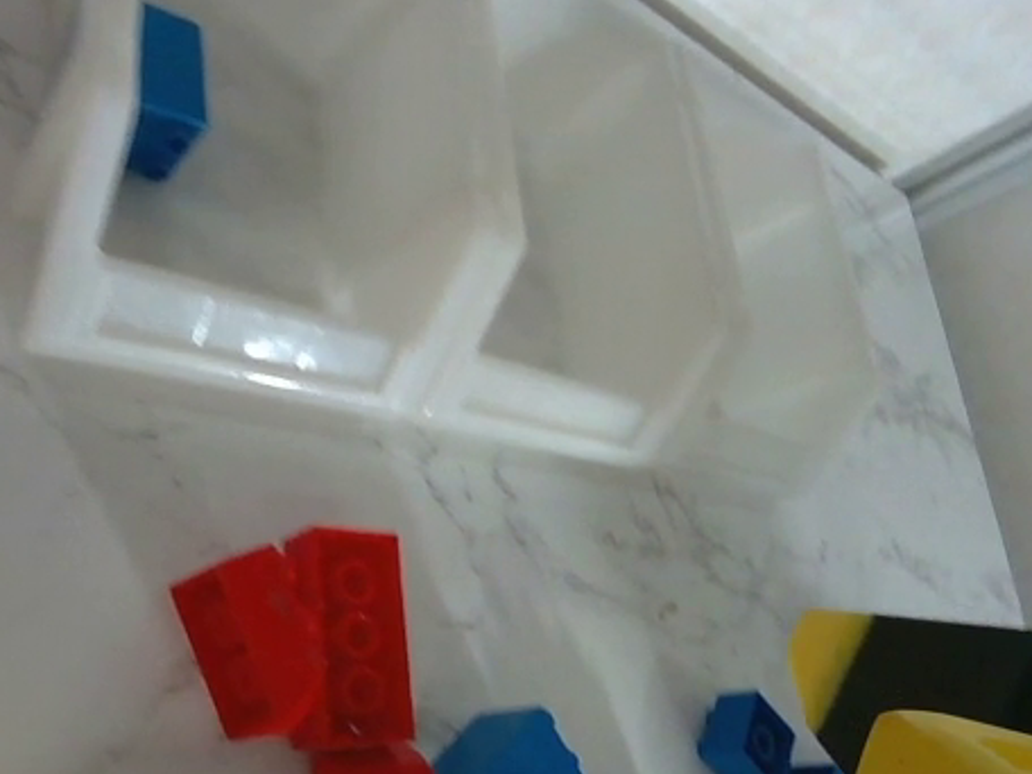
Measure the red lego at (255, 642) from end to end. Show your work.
Physical size ≈ 4.6 cm
Endpoints: (225, 563), (289, 730)
Size in the image = √((289 − 225)² + (730 − 563)²) = 179 px
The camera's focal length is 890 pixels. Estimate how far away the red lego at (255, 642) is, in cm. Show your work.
Depth = focal length × physical size / size in the image = 890 × 4.6 / 179 = 22.9 cm
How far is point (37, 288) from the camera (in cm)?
21.7
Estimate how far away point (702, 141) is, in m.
0.365
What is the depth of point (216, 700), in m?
0.250
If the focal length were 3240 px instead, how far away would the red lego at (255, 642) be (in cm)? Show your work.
Depth = focal length × physical size / size in the image = 3240 × 4.6 / 179 = 83.3 cm
